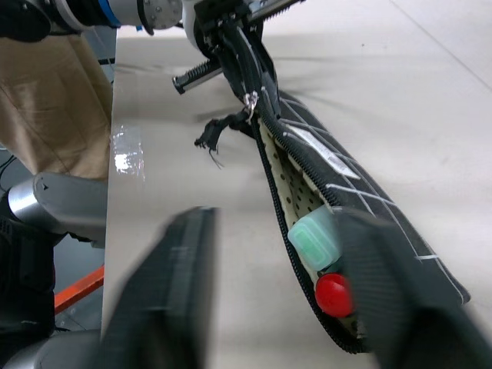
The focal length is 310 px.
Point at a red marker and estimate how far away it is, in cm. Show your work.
Pixel: (334, 294)
Endpoints: (328, 274), (337, 318)
Size in the image = sqrt((337 - 328)^2 + (318 - 274)^2) = 45 px
Actual size ≈ 1.7 cm
Depth = focal length * actual size / size in the image = 310 * 1.7 / 45 = 11.7 cm
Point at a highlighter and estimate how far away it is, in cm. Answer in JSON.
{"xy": [314, 239], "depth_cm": 12.9}
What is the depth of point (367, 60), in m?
0.36
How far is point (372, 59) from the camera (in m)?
0.36
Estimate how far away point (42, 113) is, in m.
0.65
